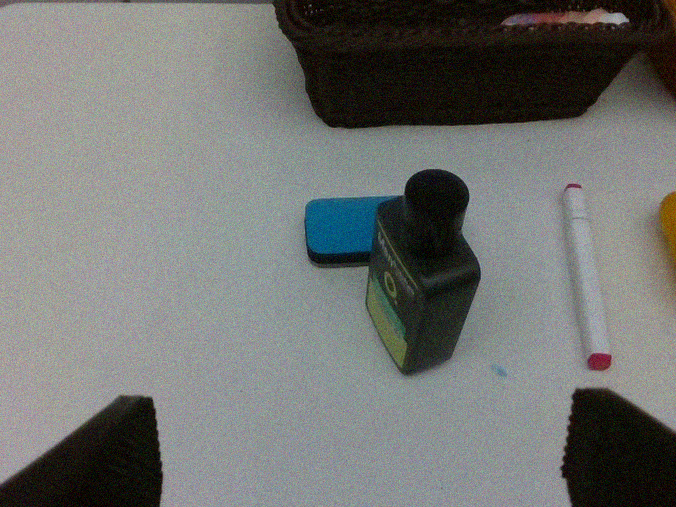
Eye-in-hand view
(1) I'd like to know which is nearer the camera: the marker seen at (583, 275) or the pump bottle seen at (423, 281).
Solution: The pump bottle is in front.
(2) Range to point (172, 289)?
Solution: Looks like 43 cm.
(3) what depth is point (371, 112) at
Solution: The depth is 51 cm.
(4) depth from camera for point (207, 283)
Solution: 43 cm from the camera.
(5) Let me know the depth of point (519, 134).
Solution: 54 cm.
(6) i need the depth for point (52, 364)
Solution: Depth: 39 cm.
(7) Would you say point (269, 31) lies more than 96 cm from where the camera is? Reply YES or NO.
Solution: NO
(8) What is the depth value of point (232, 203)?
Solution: 47 cm or so.
